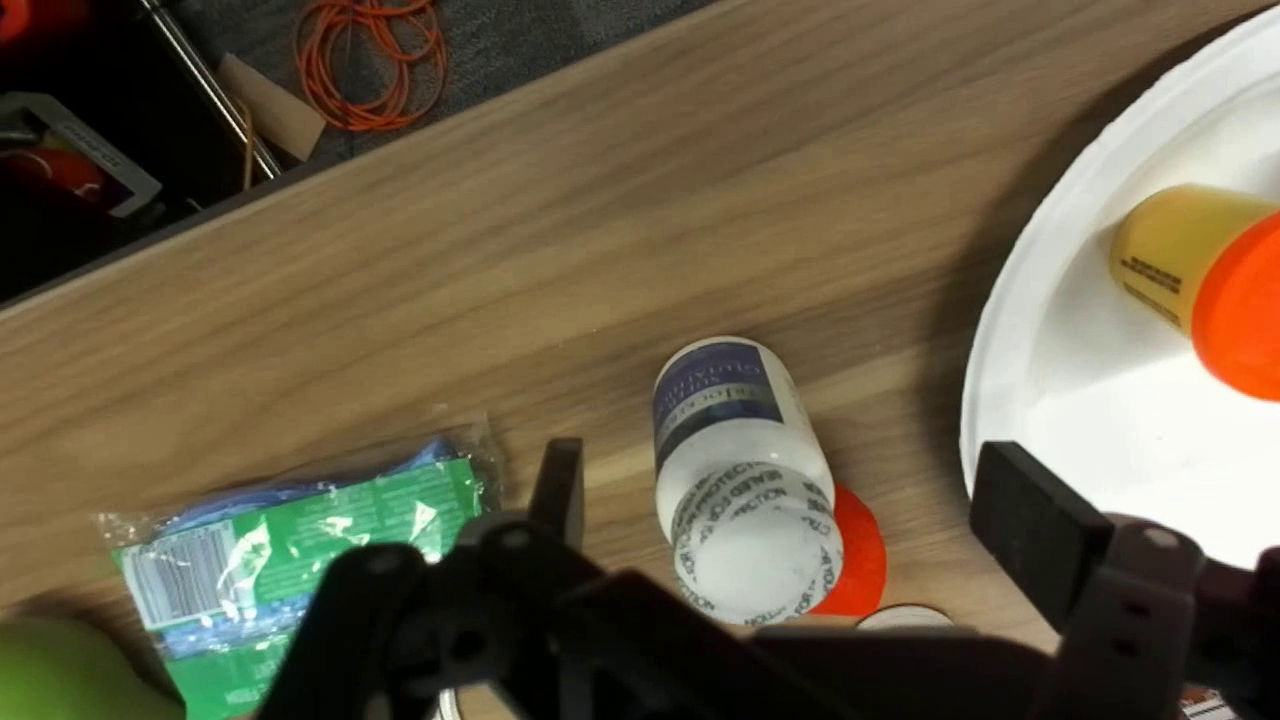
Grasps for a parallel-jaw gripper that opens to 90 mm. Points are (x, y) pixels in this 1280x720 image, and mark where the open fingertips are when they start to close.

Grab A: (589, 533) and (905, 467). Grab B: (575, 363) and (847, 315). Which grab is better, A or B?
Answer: A

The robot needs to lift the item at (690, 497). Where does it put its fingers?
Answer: [[617, 501], [863, 453]]

